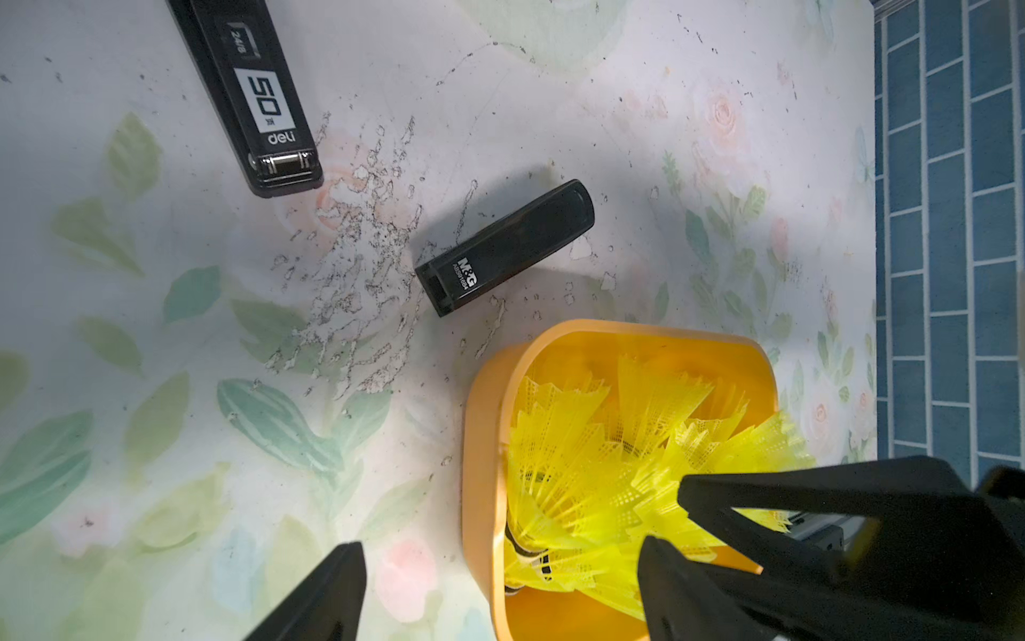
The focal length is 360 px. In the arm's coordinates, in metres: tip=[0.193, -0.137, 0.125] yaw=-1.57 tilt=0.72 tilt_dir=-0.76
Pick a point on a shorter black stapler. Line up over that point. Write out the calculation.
Shorter black stapler: pixel (505, 247)
Where the gripper would land: (391, 446)
Gap right in the picture: about 0.047 m
Gap up in the picture: about 0.098 m
Picture right, in the arm's axes = (cos(yaw), sin(yaw)) = (cos(-1.57), sin(-1.57)) = (0.001, -1.000)
Picture up, in the arm's axes = (-sin(yaw), cos(yaw)) = (1.000, 0.001)
Move = gap right * picture right + gap up * picture up = 0.047 * (0.001, -1.000) + 0.098 * (1.000, 0.001) = (0.098, -0.047) m
Goal = tip + move = (0.193, -0.137) + (0.098, -0.047) = (0.291, -0.184) m
Length of the move = sqrt(0.098^2 + (-0.047)^2) = 0.109 m
Lined up before the move (within 0.02 m)? 0.109 >= 0.02, so no
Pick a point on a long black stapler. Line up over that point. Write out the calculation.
Long black stapler: pixel (244, 94)
Where the gripper would land: (391, 446)
Gap right in the picture: about -0.064 m
Gap up in the picture: about 0.139 m
Picture right, in the arm's axes = (cos(yaw), sin(yaw)) = (cos(-1.57), sin(-1.57)) = (0.001, -1.000)
Picture up, in the arm's axes = (-sin(yaw), cos(yaw)) = (1.000, 0.001)
Move = gap right * picture right + gap up * picture up = -0.064 * (0.001, -1.000) + 0.139 * (1.000, 0.001) = (0.139, 0.064) m
Goal = tip + move = (0.193, -0.137) + (0.139, 0.064) = (0.332, -0.073) m
Length of the move = sqrt(0.139^2 + 0.064^2) = 0.153 m
Lined up before the move (within 0.02 m)? 0.153 >= 0.02, so no
